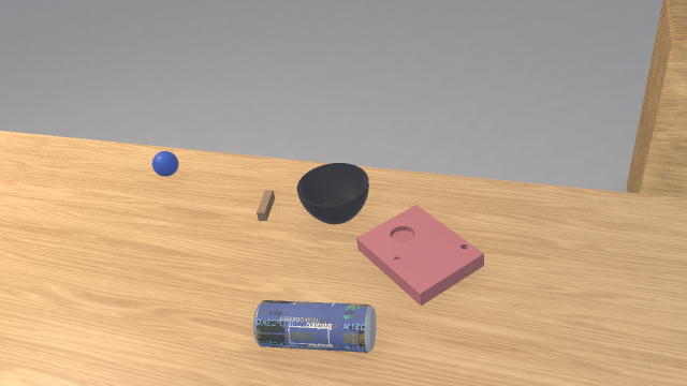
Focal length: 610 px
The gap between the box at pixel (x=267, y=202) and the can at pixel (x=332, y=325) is 19.5 cm.
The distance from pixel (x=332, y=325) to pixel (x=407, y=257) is 15.4 cm.
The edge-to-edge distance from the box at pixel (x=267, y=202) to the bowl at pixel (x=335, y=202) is 5.7 cm.
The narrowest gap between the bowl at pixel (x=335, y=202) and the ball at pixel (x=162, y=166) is 25.2 cm.
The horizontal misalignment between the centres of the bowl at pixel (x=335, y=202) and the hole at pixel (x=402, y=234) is 12.6 cm.
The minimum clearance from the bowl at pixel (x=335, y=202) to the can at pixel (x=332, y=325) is 15.9 cm.
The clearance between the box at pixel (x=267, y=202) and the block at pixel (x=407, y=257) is 15.6 cm.
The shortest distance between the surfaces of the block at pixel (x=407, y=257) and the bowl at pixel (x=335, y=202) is 4.0 cm.
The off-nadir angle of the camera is 53 deg.
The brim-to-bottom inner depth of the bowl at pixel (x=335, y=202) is 4.9 cm.
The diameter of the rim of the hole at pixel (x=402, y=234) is 3.3 cm.
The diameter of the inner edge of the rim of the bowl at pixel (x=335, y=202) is 9.7 cm.
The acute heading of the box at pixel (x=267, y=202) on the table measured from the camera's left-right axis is 82 deg.
